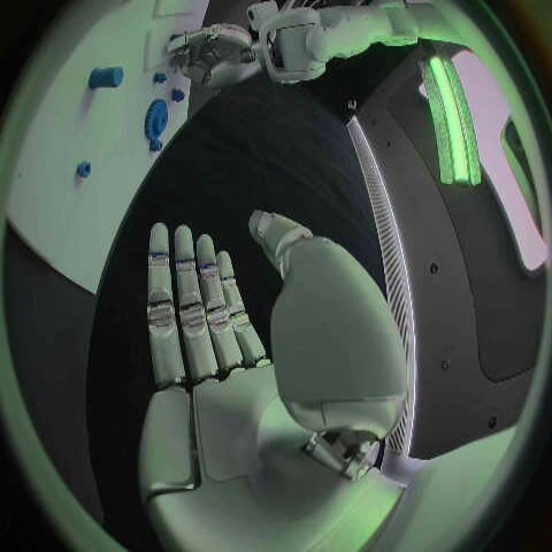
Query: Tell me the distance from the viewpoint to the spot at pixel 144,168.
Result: 7.9 inches
